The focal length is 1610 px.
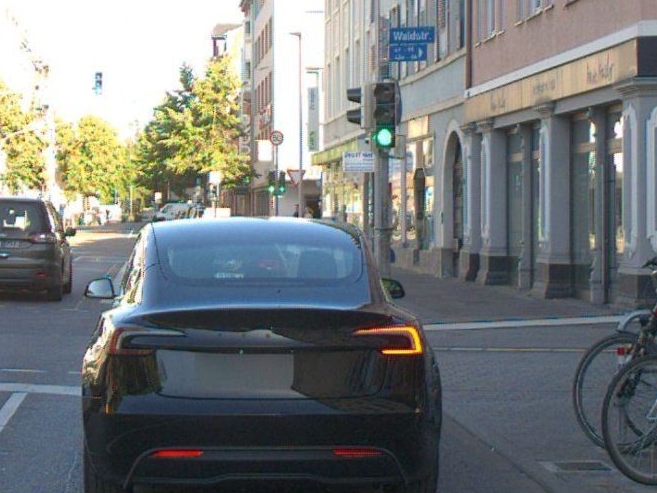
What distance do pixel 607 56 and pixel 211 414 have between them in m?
18.2

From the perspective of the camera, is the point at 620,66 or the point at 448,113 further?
the point at 448,113

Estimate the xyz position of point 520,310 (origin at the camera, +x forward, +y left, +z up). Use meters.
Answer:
(24.68, -2.89, -0.92)

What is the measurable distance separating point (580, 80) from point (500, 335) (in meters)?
7.47

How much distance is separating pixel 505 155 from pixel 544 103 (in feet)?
16.0

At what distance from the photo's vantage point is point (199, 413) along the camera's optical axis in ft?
24.3

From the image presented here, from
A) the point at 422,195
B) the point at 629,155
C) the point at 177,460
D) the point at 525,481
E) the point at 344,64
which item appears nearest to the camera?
the point at 177,460

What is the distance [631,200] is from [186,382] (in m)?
16.7

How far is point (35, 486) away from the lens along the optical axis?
8.96 metres

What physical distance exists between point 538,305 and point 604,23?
169 inches

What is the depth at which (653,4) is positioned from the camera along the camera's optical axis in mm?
23034

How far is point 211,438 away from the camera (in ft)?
24.4

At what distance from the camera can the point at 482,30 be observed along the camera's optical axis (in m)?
34.5

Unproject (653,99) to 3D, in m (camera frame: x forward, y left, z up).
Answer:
(22.99, -4.55, 1.97)

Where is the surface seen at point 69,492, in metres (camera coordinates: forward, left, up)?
(8.81, 1.42, -1.28)

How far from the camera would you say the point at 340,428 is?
7.43 m

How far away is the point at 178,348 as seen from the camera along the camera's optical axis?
7521 millimetres

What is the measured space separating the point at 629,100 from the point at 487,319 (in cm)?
374

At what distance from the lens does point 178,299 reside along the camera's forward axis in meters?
7.37

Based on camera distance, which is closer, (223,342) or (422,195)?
(223,342)

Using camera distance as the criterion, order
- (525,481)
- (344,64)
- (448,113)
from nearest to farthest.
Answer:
(525,481), (448,113), (344,64)

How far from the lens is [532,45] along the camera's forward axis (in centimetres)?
2978
